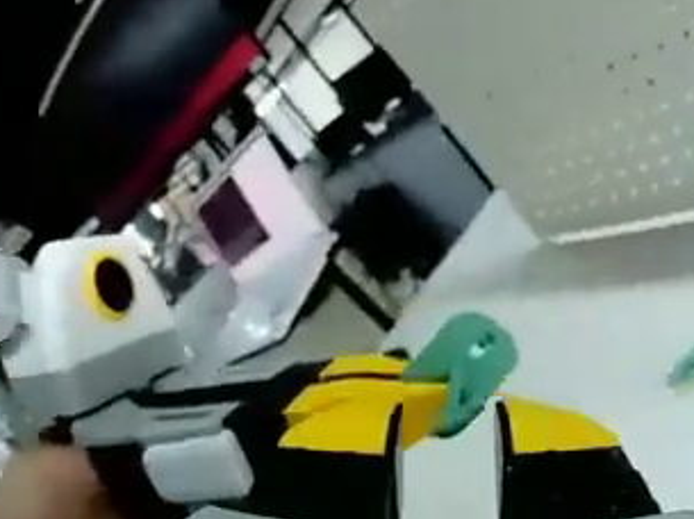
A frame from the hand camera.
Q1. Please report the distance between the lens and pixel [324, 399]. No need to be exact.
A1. 139 millimeters.

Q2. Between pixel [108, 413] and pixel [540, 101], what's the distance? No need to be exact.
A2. 421 millimeters.

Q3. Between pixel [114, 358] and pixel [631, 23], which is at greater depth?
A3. Pixel [631, 23].

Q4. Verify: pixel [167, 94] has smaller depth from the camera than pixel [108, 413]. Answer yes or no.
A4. No.

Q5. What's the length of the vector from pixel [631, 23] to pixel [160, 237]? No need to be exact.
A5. 5085 millimeters.

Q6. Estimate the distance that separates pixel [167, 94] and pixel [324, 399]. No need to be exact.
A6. 786 millimeters.

